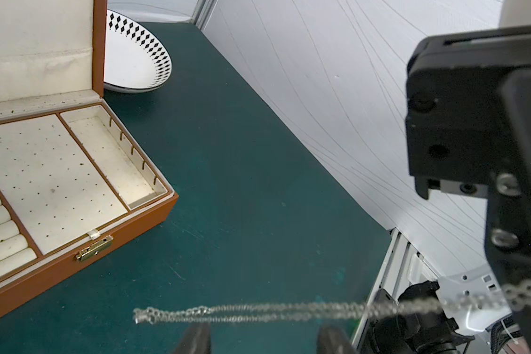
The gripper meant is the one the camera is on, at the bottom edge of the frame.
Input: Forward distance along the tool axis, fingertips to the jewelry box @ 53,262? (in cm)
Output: 15.7 centimetres
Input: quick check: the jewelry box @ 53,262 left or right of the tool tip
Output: left
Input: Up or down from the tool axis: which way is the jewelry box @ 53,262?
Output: down
